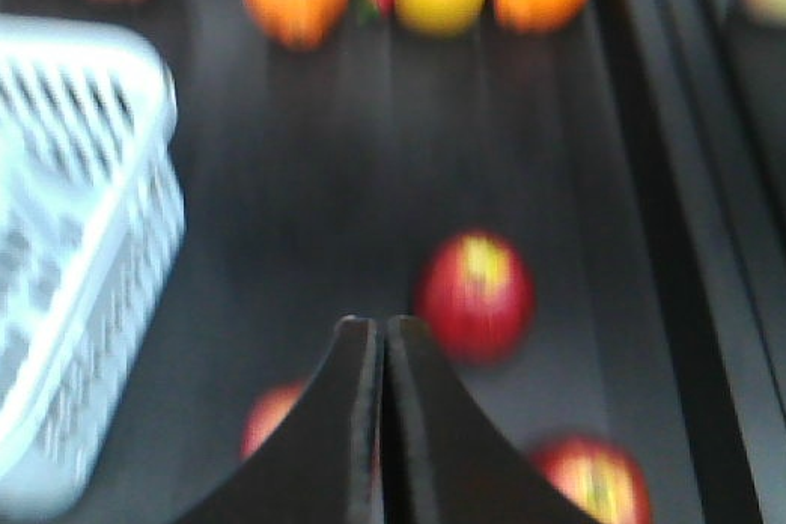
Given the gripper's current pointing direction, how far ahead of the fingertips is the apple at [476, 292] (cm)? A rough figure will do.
29
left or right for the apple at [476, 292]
right
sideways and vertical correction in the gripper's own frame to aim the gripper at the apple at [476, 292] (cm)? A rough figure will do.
right by 6, then down by 15
